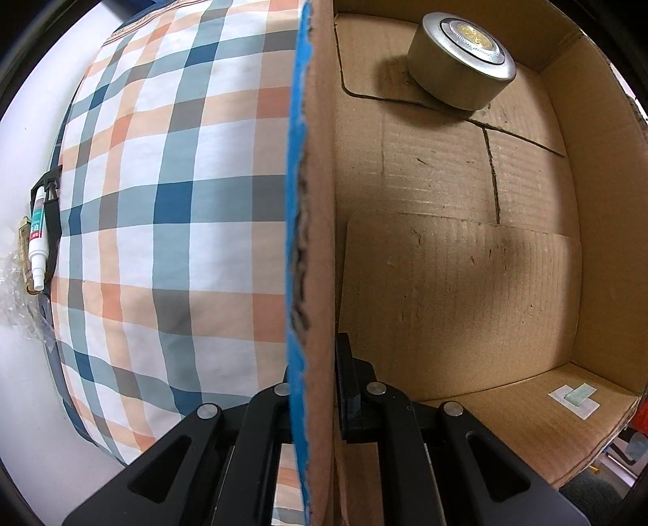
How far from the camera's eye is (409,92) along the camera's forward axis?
0.498 ft

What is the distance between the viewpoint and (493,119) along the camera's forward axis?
152 mm

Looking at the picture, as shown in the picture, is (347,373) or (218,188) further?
(218,188)

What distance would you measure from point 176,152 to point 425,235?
0.201 metres

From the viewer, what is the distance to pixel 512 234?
0.512 ft

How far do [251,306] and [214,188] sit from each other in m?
0.090

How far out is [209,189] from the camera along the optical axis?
161 millimetres

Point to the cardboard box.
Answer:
[314,202]

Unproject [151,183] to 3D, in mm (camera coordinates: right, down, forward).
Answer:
(-143, -75, 158)

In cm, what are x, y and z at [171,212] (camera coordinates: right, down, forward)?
(-11.8, -4.7, 16.0)

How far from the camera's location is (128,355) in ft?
0.553

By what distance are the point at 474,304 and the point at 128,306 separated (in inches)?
11.08

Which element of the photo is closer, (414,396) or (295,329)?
(295,329)

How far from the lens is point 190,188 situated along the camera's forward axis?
160 mm

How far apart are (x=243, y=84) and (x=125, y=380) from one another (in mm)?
296

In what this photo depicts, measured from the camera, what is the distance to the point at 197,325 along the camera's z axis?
0.547ft

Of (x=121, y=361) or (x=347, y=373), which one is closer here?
(x=347, y=373)

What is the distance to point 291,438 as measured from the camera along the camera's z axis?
6.4 centimetres
